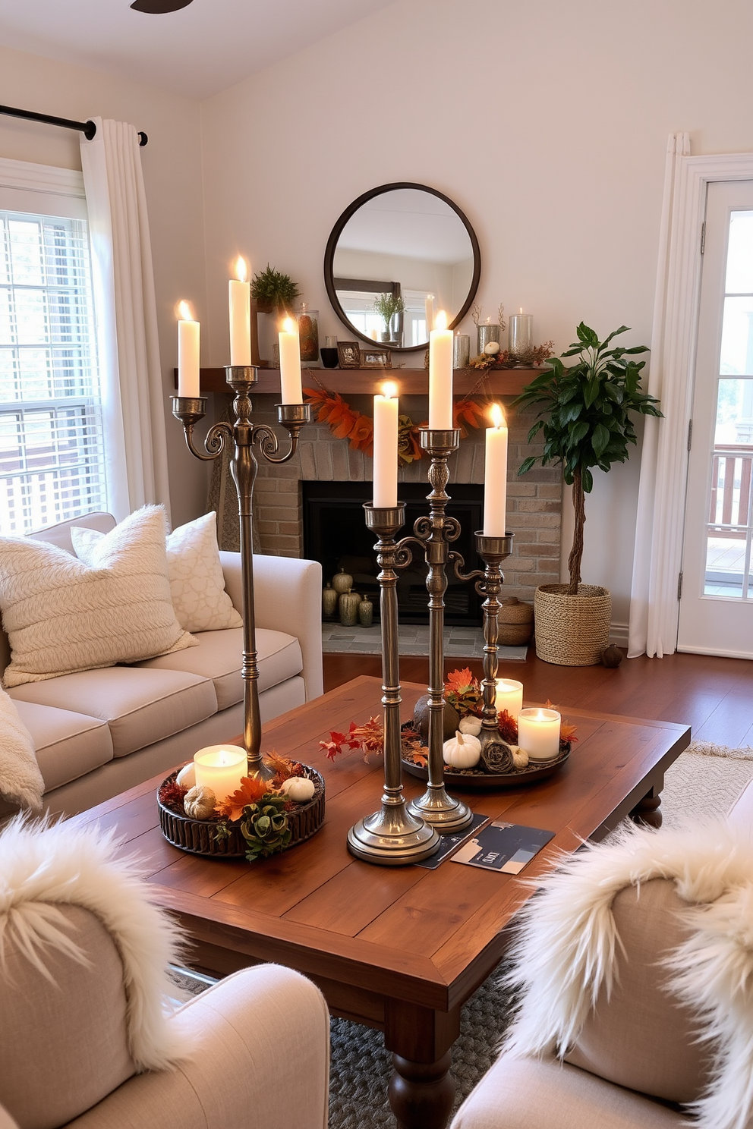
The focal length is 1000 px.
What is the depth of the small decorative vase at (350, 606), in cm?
524.2
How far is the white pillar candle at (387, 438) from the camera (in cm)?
149.7
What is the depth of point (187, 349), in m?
1.796
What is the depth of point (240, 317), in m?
1.752
